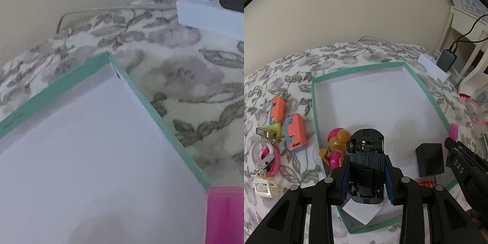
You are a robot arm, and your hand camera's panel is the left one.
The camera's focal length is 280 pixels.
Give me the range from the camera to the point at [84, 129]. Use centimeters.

25.2 centimeters

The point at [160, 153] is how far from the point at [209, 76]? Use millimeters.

90 millimeters

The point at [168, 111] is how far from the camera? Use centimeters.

23.0 centimeters

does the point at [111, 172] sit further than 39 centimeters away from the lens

no

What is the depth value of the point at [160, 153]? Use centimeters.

20.0 centimeters

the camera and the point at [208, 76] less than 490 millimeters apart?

yes

